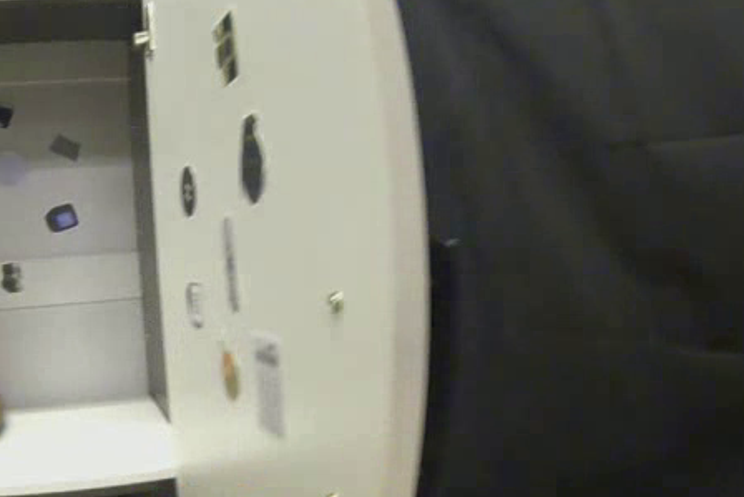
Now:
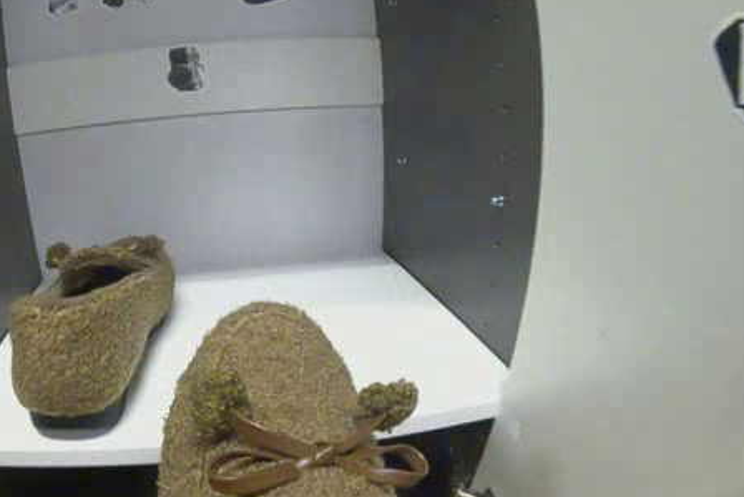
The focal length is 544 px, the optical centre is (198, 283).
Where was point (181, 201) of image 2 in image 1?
[7, 365]
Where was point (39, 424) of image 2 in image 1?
out of view
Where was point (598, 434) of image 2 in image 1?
[202, 473]
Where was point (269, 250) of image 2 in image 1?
[64, 395]
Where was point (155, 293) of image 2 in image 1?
out of view
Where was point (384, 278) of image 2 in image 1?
[138, 409]
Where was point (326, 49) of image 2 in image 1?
[103, 261]
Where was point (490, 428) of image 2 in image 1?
[174, 483]
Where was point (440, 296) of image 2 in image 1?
[164, 417]
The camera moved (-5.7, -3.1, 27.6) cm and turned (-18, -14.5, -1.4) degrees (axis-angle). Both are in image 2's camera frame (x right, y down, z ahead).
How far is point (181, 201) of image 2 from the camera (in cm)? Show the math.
Match in image 1: (7, 365)
Lens distortion: too large to triangulate
Estimated depth: about 48.5 cm
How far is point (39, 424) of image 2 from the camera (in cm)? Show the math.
Match in image 1: out of view, so can't triangulate
Estimated depth: about 27.8 cm
